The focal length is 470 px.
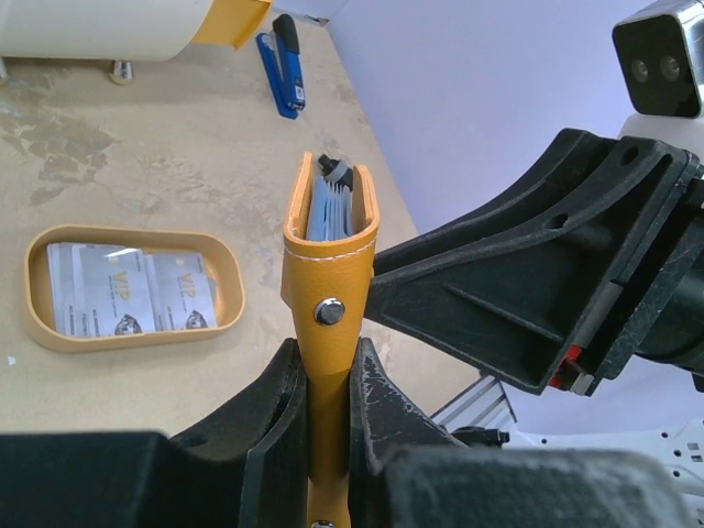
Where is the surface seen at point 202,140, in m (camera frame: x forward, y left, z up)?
(0.584, 0.183, 0.152)

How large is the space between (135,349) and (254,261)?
17.7cm

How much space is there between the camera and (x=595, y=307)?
0.174 m

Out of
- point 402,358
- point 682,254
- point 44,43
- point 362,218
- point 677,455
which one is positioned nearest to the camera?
point 362,218

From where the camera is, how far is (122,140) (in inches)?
20.01

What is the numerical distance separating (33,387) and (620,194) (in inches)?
16.47

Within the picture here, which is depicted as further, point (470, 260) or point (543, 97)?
point (543, 97)

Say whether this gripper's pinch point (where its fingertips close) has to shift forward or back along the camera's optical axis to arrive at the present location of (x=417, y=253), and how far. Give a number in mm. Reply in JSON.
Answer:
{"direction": "forward", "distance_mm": 49}

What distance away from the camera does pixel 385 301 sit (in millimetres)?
181

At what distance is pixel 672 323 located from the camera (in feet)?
0.600

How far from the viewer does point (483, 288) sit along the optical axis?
0.178 metres

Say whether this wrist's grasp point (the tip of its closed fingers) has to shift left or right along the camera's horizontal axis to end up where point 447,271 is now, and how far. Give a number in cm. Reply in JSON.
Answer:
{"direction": "right", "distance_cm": 4.2}

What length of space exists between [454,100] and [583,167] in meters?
0.648

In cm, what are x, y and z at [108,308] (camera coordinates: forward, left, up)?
(40.6, 20.9, -3.8)

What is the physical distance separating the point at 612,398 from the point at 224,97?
0.710 meters

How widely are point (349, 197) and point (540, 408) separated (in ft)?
2.521

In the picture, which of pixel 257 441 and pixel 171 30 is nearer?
pixel 257 441

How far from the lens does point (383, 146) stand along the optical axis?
0.882 meters

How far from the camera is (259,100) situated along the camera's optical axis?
685mm

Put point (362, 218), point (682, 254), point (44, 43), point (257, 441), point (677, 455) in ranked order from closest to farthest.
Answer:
1. point (257, 441)
2. point (362, 218)
3. point (682, 254)
4. point (44, 43)
5. point (677, 455)

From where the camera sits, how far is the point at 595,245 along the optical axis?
16.7 cm

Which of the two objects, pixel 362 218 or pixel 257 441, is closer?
pixel 257 441

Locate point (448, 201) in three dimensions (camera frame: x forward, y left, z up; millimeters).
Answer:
(818, -167, 107)

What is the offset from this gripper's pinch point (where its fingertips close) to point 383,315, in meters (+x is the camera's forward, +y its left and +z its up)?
(0.034, -0.018, 0.007)

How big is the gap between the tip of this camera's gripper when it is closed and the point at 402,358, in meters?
0.550

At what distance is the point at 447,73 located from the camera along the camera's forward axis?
79.2 centimetres

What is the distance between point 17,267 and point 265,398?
0.399m
